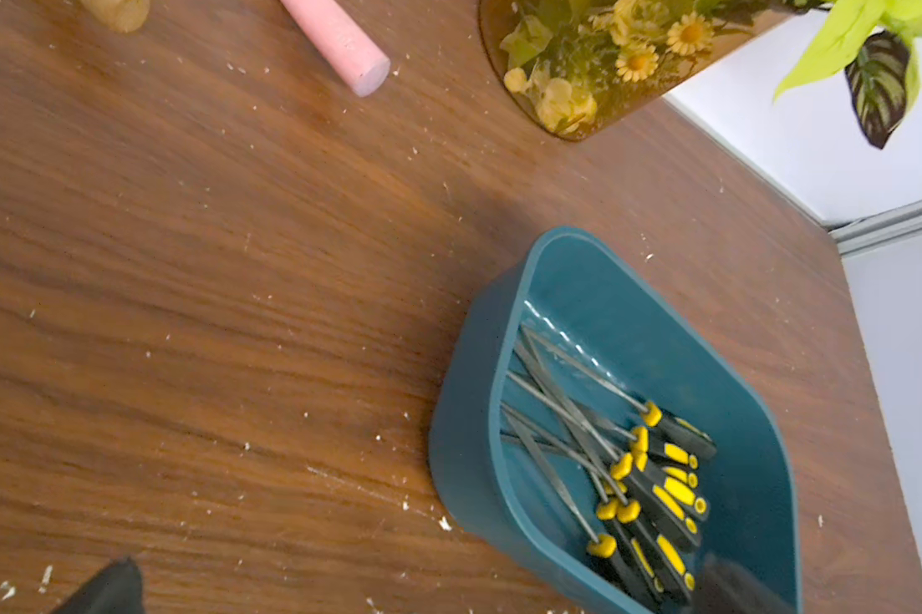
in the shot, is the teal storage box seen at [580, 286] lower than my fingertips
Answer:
No
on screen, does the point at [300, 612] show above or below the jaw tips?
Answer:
Below
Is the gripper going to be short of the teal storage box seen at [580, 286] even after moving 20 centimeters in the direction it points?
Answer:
Yes
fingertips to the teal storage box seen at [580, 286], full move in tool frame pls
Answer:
Right by 10.6 centimeters, down by 8.8 centimeters, forward by 24.4 centimeters
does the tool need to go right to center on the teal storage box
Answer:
Yes
